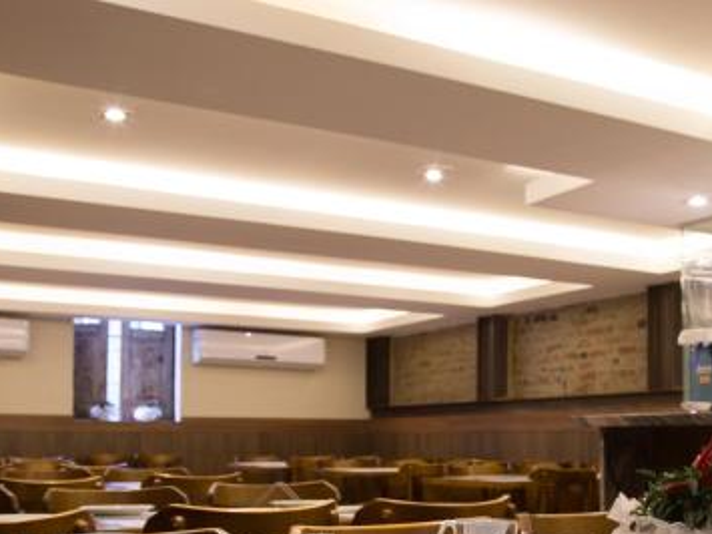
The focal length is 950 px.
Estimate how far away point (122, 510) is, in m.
3.37
